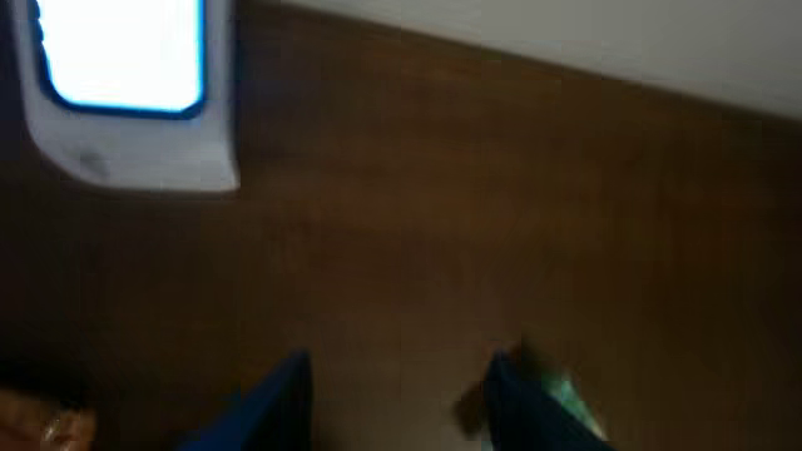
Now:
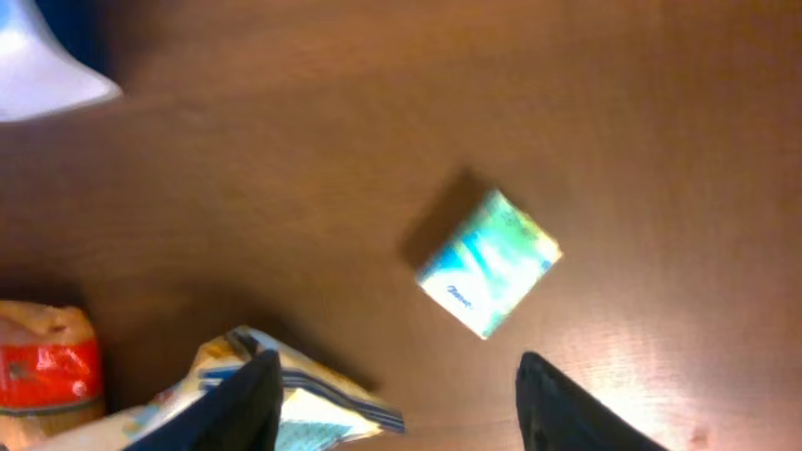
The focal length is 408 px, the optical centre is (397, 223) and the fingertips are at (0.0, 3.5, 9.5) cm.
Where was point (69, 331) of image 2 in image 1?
[74, 443]
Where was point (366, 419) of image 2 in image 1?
out of view
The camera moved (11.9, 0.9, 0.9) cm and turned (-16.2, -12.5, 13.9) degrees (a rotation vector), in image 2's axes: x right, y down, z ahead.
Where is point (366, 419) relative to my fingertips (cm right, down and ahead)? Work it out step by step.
In image 1: out of view, so can't triangulate
Depth by eye ~ 25.2 cm
Right of the camera = (x - centre x) * depth / focal length = (366 - 397) * 25.2 / 408 = -1.9 cm
Down from the camera = (y - centre y) * depth / focal length = (419 - 223) * 25.2 / 408 = 12.1 cm
From the fingertips = (right, down, depth) - fingertips = (-1.9, 12.1, 25.2) - (0.0, 3.5, 9.5) = (-1.9, 8.6, 15.7) cm
Between the fingers? no
